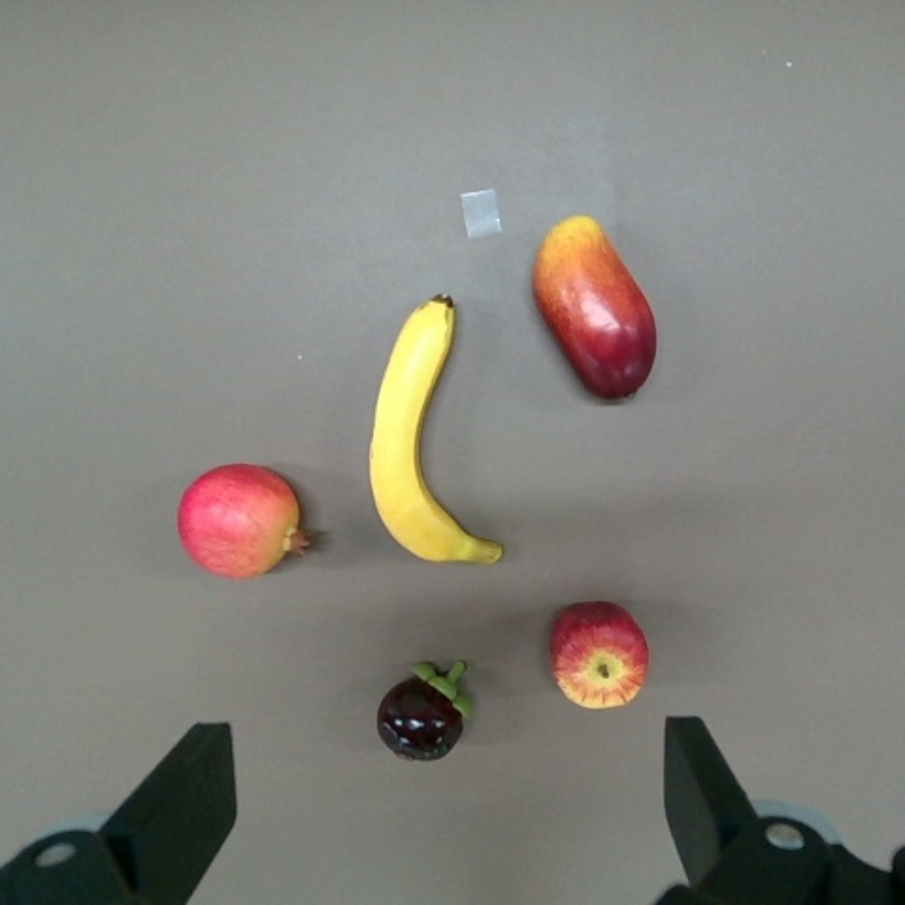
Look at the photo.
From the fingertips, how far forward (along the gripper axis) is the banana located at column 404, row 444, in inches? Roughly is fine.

13 inches

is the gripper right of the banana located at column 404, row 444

yes

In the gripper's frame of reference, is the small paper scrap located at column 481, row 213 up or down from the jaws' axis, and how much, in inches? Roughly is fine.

up 8 inches

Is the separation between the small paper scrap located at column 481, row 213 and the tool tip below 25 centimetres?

no

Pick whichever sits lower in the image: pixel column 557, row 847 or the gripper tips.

pixel column 557, row 847

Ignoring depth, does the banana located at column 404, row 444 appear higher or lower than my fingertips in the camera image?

higher

